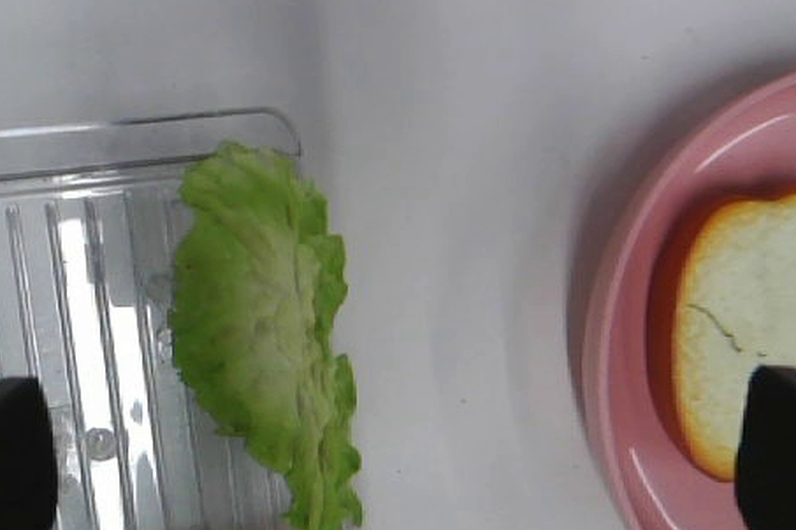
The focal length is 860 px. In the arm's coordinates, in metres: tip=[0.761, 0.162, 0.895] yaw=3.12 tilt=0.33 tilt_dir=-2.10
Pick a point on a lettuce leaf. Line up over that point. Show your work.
Lettuce leaf: pixel (257, 262)
Where the gripper would land: (333, 319)
Offset right in the image ~ -0.015 m
Offset up in the image ~ 0.006 m
Image right, in the arm's axes = (cos(yaw), sin(yaw)) = (cos(3.12), sin(3.12)) = (-1.000, 0.022)
Image up, in the arm's axes = (-sin(yaw), cos(yaw)) = (-0.022, -1.000)
Move = offset right * image right + offset up * image up = -0.015 * (-1.000, 0.022) + 0.006 * (-0.022, -1.000) = (0.015, -0.006) m
Goal = tip + move = (0.761, 0.162) + (0.015, -0.006) = (0.776, 0.156) m
Distance to move = sqrt(0.015**2 + (-0.006)**2) = 0.016 m
Lined up before moving (within 0.02 m)? 0.016 < 0.02, so yes
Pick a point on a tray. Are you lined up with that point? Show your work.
Tray: pixel (11, 251)
Where the gripper would land: (333, 319)
Offset right in the image ~ -0.088 m
Offset up in the image ~ 0.005 m
Image right, in the arm's axes = (cos(yaw), sin(yaw)) = (cos(3.12), sin(3.12)) = (-1.000, 0.022)
Image up, in the arm's axes = (-sin(yaw), cos(yaw)) = (-0.022, -1.000)
Move = offset right * image right + offset up * image up = -0.088 * (-1.000, 0.022) + 0.005 * (-0.022, -1.000) = (0.088, -0.007) m
Goal = tip + move = (0.761, 0.162) + (0.088, -0.007) = (0.849, 0.155) m
Distance to move = sqrt(0.088**2 + (-0.007)**2) = 0.088 m
Lined up (within 0.02 m)? 0.088 >= 0.02, so no
